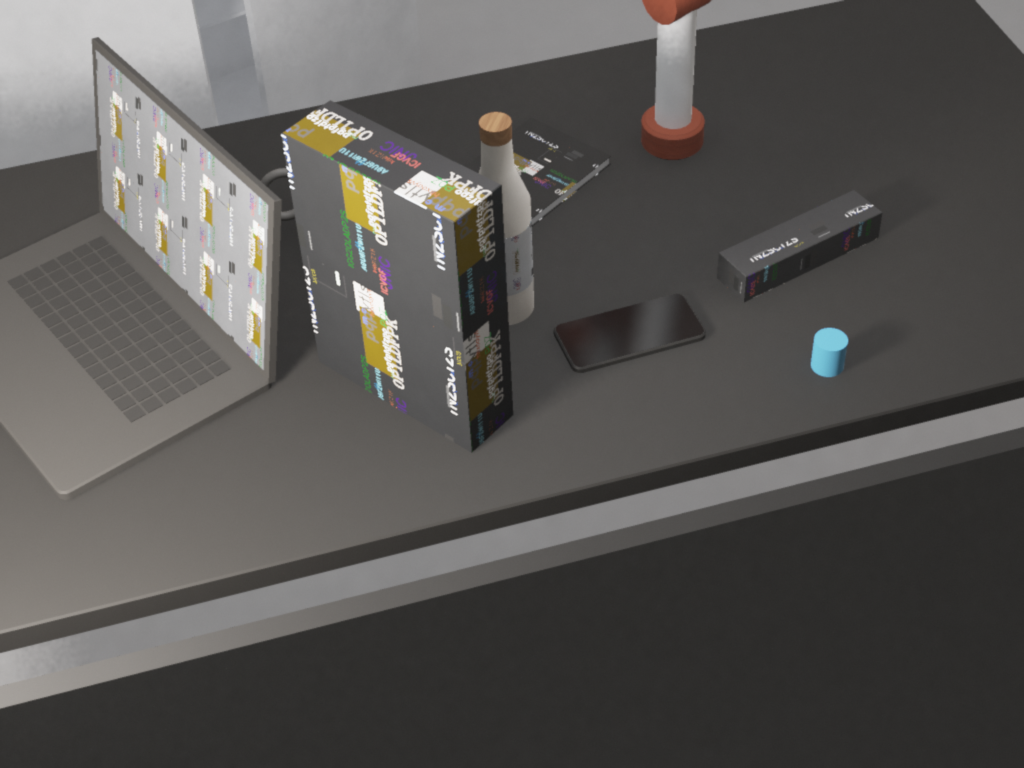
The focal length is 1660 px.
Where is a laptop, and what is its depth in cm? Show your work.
Location: (140, 295)
Edge pixels: (133, 463), (145, 79)
Size in pixels = √((145 - 133)² + (463 - 79)²) = 384 px
Physical size ≈ 37.6 cm
Distance = focal length · physical size / size in pixels = 1660 · 37.6 / 384 = 162.5 cm
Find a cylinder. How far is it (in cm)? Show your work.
Location: (829, 352)
Edge pixels: (826, 376), (832, 328)
Size in pixels = √((832 - 826)² + (376 - 328)²) = 48 px
Physical size ≈ 4.7 cm
Distance = focal length · physical size / size in pixels = 1660 · 4.7 / 48 = 162.5 cm
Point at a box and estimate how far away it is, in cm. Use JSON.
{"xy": [404, 271], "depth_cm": 145.1}
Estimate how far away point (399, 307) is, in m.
1.492
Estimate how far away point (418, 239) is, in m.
1.407
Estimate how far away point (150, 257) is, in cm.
174.5
